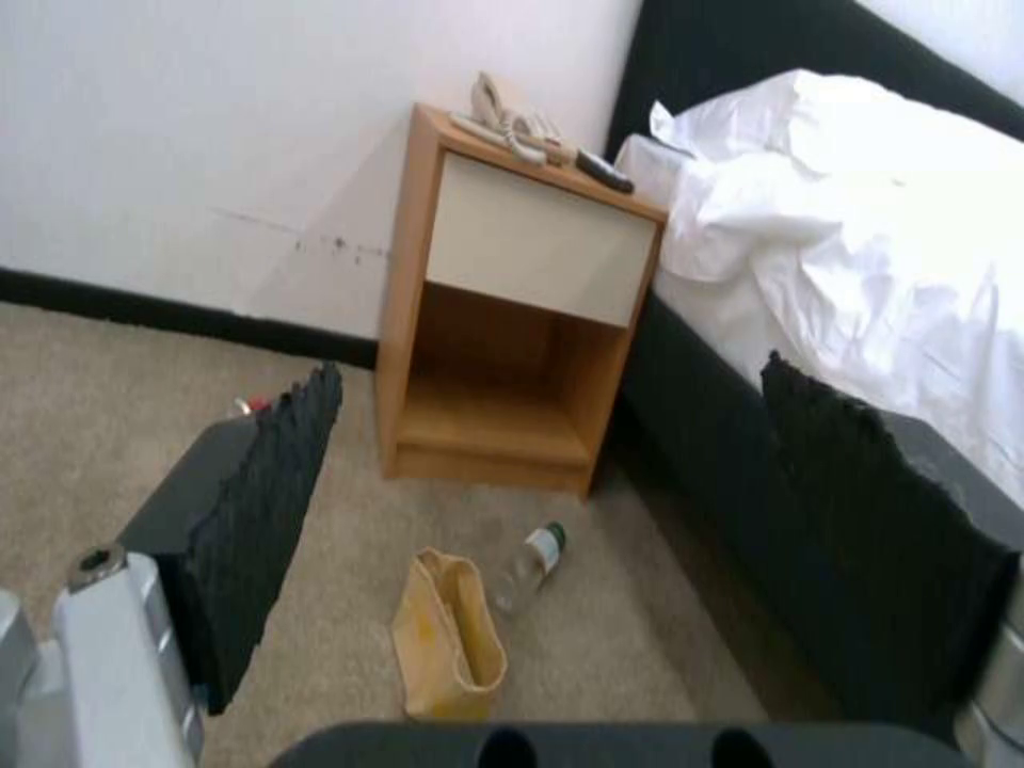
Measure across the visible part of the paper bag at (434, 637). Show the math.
Physical size ≈ 13.6 cm
Edges: (394, 644), (495, 627)
Size in the image = √((495 - 394)² + (644 - 627)²) = 102 px
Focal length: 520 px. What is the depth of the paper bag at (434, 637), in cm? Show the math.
Distance from the camera = focal length · physical size / size in the image = 520 · 13.6 / 102 = 69.3 cm
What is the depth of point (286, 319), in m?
1.086
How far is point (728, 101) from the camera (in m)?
1.021
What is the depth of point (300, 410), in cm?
10.4
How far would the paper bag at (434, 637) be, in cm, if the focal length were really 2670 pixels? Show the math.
Distance from the camera = focal length · physical size / size in the image = 2670 · 13.6 / 102 = 356.0 cm
